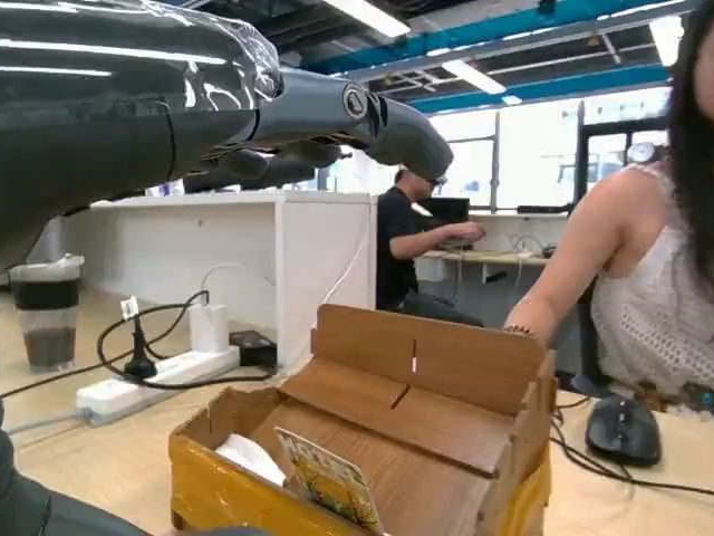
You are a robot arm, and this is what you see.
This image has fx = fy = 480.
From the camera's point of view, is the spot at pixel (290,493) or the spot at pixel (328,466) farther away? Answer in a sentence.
Between the spot at pixel (328,466) and the spot at pixel (290,493), the more distant from the lens is the spot at pixel (290,493).
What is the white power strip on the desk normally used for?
Supplying power to several plugs
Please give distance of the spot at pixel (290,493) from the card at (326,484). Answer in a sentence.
The actual distance between the spot at pixel (290,493) and the card at (326,484) is close to 0.039 metres.
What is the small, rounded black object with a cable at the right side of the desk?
A computer mouse
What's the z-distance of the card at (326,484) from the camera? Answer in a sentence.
By my estimate, the card at (326,484) is 0.230 metres from the camera.
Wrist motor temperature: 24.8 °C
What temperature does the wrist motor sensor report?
The wrist motor sensor reports 24.8 °C.
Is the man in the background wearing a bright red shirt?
No
